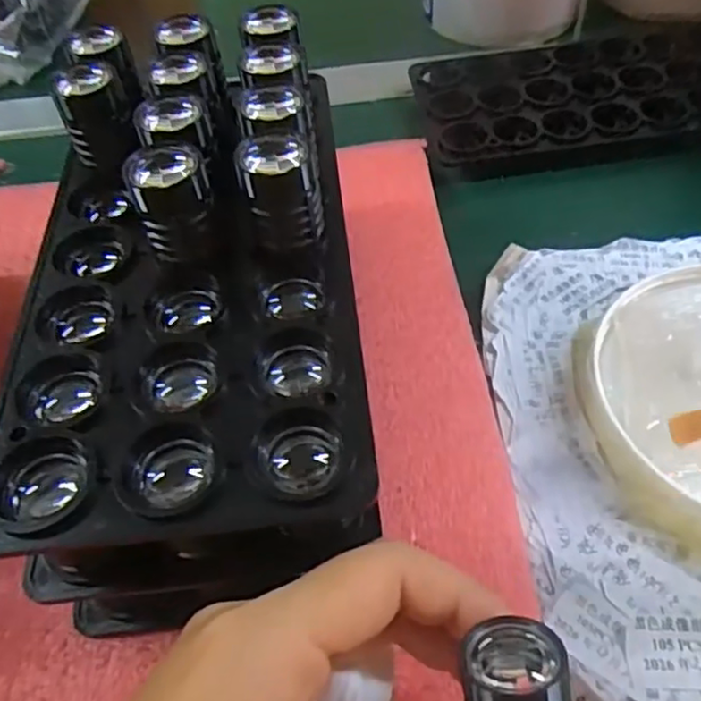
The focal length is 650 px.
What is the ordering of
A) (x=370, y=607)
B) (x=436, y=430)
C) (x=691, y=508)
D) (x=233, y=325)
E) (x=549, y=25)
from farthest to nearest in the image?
(x=549, y=25) > (x=436, y=430) > (x=691, y=508) > (x=233, y=325) > (x=370, y=607)

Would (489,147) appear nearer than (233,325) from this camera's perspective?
No

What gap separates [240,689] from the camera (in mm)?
134

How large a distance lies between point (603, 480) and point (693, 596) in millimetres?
45

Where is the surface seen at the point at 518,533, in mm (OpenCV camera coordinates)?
(56, 61, 218)

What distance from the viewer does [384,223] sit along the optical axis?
315 mm

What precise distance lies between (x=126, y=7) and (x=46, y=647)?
1.721 ft

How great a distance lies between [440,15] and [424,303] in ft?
0.863

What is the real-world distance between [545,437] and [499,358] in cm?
4.0

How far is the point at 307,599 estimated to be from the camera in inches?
5.67

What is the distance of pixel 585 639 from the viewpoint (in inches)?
7.93

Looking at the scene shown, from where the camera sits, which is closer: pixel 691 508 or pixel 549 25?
pixel 691 508

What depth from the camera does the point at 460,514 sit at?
0.730ft

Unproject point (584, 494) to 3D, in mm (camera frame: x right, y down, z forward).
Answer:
(83, 51, 232)

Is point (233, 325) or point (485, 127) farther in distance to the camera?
point (485, 127)

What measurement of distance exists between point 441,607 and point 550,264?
0.633 feet

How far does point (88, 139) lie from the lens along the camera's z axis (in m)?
0.227

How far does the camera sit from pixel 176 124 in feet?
0.650

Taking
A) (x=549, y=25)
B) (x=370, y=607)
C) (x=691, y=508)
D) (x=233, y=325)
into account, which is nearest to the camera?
(x=370, y=607)

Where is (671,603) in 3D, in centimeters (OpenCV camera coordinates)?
(10.1, 8.0, 20.6)

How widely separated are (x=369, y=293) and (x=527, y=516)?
11.5 cm

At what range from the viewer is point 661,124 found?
0.345m

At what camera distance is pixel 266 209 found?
0.637 ft
